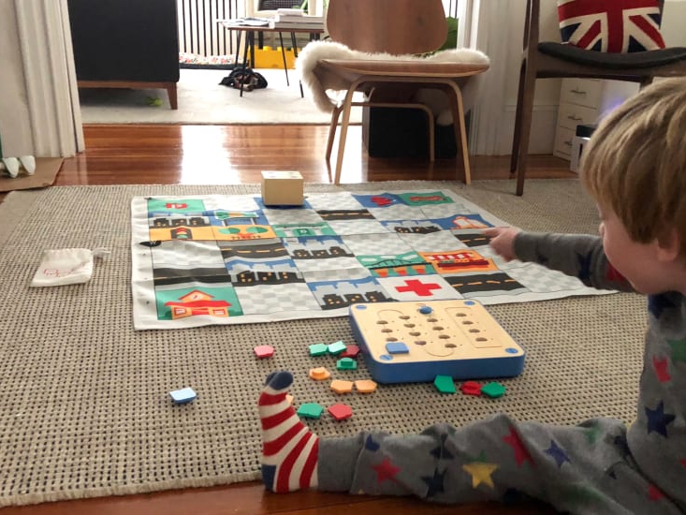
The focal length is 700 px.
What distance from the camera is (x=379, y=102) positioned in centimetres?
262

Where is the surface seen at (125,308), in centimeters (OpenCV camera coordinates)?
(-40, 9, 132)

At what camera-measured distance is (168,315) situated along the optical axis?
1284 mm

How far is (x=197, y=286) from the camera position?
4.65 feet

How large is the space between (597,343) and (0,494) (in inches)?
36.9

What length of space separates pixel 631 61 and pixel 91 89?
124 inches

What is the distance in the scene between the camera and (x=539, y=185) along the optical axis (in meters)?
2.36

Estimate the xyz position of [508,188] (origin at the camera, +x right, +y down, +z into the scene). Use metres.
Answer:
(0.56, -0.23, 2.33)

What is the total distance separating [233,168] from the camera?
248 centimetres

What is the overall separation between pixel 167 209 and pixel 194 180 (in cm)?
40

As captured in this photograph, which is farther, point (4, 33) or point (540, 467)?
point (4, 33)

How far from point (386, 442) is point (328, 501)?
0.32ft

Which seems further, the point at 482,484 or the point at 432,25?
the point at 432,25

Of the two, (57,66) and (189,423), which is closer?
(189,423)

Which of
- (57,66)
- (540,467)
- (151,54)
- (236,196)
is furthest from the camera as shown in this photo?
(151,54)

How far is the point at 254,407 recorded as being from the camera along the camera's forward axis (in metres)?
0.99

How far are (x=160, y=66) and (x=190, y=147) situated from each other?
0.95 metres

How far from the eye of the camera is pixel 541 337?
48.7 inches

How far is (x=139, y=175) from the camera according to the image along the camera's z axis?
2.33 meters

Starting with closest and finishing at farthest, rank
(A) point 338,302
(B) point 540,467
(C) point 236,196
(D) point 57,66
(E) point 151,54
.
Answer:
(B) point 540,467, (A) point 338,302, (C) point 236,196, (D) point 57,66, (E) point 151,54

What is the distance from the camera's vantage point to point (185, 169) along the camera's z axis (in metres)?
2.44

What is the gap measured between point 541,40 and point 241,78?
2.18 metres

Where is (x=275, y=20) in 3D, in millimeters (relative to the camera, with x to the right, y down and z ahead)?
(-405, -1433, 4260)
